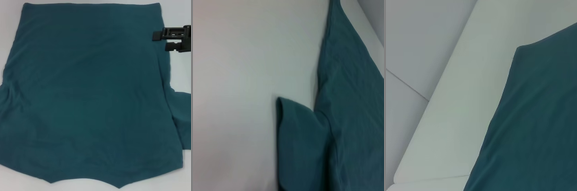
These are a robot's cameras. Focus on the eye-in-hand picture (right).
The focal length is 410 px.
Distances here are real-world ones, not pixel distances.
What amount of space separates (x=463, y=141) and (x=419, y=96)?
0.908 ft

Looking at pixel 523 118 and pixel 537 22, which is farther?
pixel 537 22

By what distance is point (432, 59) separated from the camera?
102.4cm

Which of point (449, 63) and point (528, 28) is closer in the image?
point (528, 28)

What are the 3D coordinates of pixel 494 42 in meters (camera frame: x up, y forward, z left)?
(0.115, 0.903, -0.029)

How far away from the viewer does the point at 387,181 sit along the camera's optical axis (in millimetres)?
895

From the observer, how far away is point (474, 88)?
84.3cm

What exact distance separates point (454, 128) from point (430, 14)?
0.365 metres

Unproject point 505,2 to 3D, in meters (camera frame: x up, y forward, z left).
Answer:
(0.219, 0.995, -0.057)

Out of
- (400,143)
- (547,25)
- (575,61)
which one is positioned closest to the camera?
(575,61)

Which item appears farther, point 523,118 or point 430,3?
point 430,3

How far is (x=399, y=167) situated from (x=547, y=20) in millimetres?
430

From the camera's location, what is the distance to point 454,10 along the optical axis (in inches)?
43.03

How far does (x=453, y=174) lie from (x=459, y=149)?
0.052 meters

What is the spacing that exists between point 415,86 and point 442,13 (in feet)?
0.689

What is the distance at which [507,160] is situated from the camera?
2.007 ft

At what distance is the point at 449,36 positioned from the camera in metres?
1.069

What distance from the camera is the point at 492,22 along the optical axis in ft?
3.224

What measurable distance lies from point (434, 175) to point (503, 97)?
19.0 cm

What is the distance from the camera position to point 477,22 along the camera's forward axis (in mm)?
1057

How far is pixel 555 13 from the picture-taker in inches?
30.53

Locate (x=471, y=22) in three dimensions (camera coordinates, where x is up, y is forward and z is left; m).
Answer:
(0.189, 1.084, 0.026)

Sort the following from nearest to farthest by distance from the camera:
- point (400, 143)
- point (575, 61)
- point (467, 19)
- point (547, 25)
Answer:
1. point (575, 61)
2. point (547, 25)
3. point (400, 143)
4. point (467, 19)
